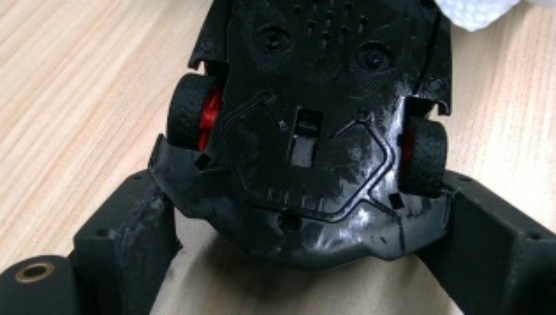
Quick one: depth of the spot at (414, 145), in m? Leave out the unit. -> 0.080
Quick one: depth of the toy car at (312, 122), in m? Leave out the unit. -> 0.084
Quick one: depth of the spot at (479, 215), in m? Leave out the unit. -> 0.074
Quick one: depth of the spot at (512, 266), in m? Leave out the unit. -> 0.067
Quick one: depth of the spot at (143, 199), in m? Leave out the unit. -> 0.078
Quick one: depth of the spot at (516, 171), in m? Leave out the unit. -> 0.116
